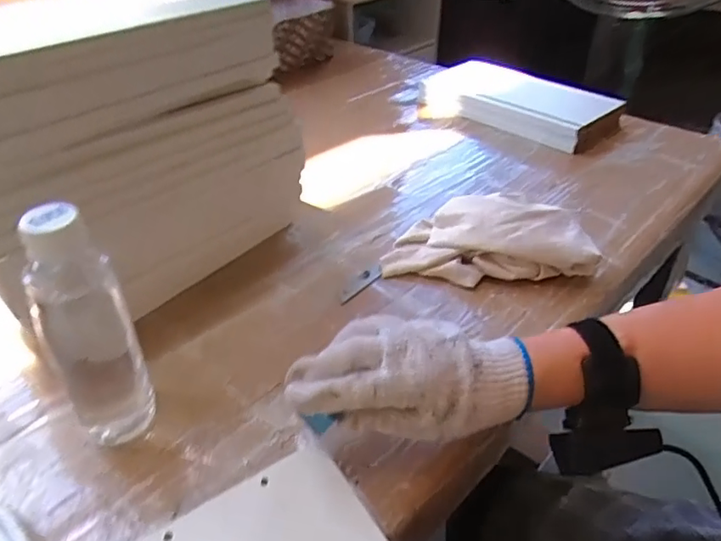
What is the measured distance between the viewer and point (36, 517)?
37.0 centimetres

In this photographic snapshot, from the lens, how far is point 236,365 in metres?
0.479

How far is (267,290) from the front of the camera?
22.27 inches

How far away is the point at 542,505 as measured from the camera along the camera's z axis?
22.59 inches

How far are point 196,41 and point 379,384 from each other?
1.087 ft

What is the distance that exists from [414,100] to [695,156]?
0.470 metres

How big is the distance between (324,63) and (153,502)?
107.7 cm

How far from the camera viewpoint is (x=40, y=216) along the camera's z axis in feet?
1.034

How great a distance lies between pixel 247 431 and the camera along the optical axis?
42.6 centimetres

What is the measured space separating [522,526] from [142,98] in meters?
0.552

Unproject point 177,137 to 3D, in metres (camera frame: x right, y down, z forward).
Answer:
(-0.163, -0.119, 0.493)

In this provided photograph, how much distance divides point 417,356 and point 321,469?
4.12 inches

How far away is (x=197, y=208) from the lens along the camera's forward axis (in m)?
0.541

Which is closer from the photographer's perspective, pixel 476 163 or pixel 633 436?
pixel 633 436

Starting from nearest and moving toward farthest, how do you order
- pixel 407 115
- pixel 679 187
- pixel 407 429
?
pixel 407 429 < pixel 679 187 < pixel 407 115

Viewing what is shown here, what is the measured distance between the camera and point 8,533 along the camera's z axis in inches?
13.03

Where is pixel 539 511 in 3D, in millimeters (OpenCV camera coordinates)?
(182, 244, 571)

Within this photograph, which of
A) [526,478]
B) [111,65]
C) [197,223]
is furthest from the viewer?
[526,478]

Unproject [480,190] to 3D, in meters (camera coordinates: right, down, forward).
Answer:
(0.162, -0.108, 0.753)

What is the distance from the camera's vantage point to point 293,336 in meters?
0.502

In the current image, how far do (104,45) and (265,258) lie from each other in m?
0.255

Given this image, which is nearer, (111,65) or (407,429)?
(407,429)
